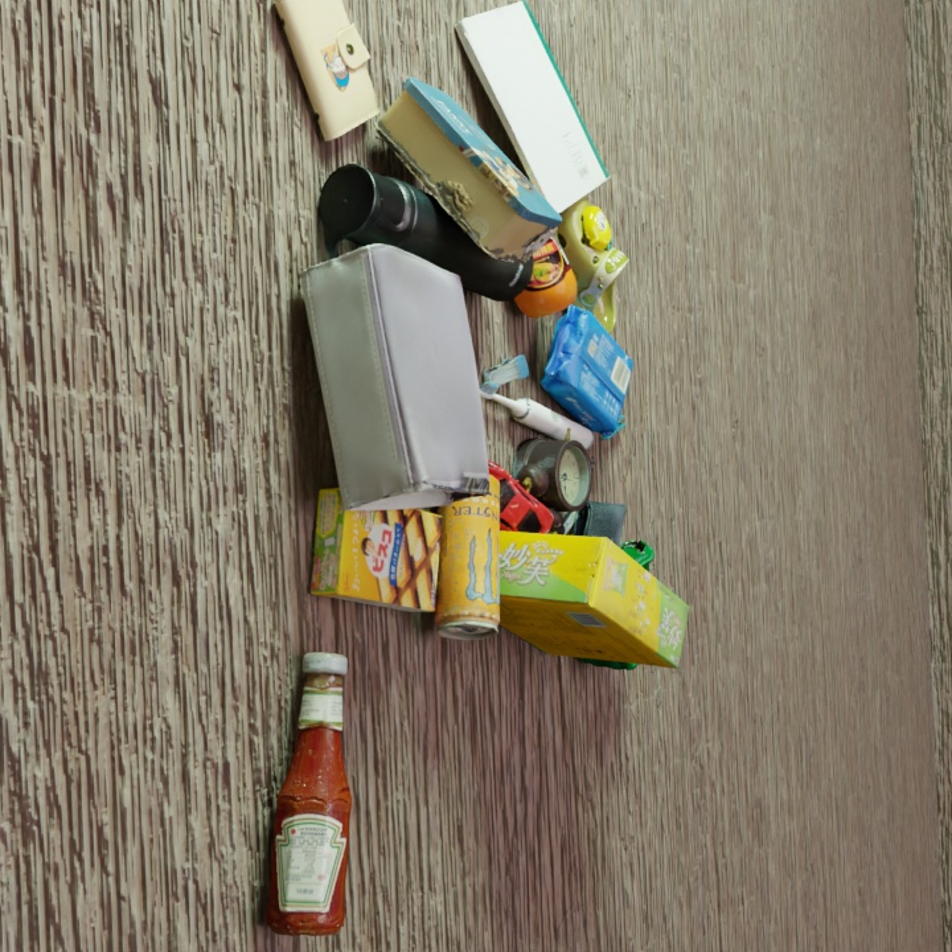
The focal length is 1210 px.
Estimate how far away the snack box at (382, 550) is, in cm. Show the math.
Edge pixels: (313, 538), (439, 560)
Actual size parallel to the image plane ~ 10.8 cm
Size in pixels = sqrt((439 - 313)**2 + (560 - 538)**2) = 128 px
Distance = focal length * actual size / size in pixels = 1210 * 10.8 / 128 = 102.1 cm
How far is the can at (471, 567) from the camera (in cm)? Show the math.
Edge pixels: (488, 477), (488, 635)
Actual size parallel to the image plane ~ 14.3 cm
Size in pixels = 635 - 477 = 158 px
Distance = focal length * actual size / size in pixels = 1210 * 14.3 / 158 = 109.5 cm
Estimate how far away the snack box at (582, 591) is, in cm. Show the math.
Edge pixels: (500, 589), (688, 607)
Actual size parallel to the image plane ~ 18.5 cm
Size in pixels = sqrt((688 - 500)**2 + (607 - 589)**2) = 189 px
Distance = focal length * actual size / size in pixels = 1210 * 18.5 / 189 = 118.4 cm
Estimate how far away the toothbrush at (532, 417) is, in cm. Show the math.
Edge pixels: (483, 390), (593, 445)
Actual size parallel to the image plane ~ 12.9 cm
Size in pixels = sqrt((593 - 483)**2 + (445 - 390)**2) = 123 px
Distance = focal length * actual size / size in pixels = 1210 * 12.9 / 123 = 126.9 cm
